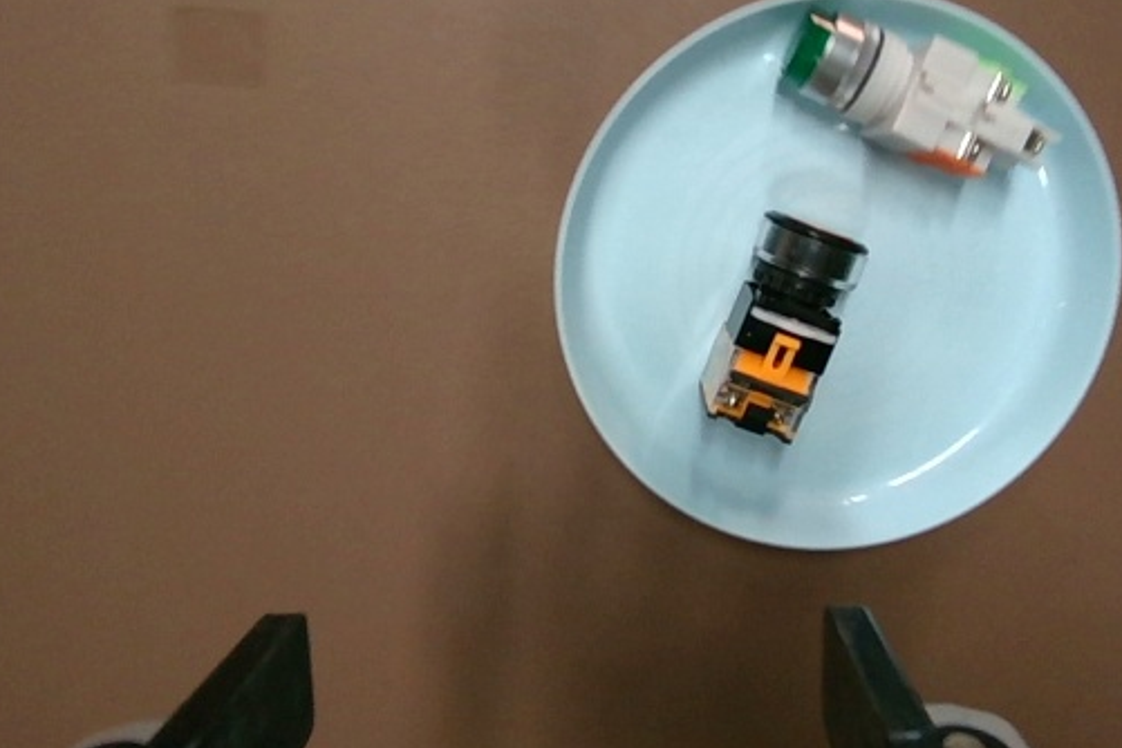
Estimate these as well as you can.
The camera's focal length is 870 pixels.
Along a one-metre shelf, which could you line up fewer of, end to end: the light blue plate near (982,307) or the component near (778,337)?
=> The light blue plate
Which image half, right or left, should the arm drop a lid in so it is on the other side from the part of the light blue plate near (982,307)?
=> Left
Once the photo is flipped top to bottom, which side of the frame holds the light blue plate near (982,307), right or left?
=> Right
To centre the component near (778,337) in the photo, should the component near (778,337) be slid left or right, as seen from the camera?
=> Left
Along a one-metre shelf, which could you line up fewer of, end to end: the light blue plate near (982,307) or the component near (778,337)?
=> The light blue plate
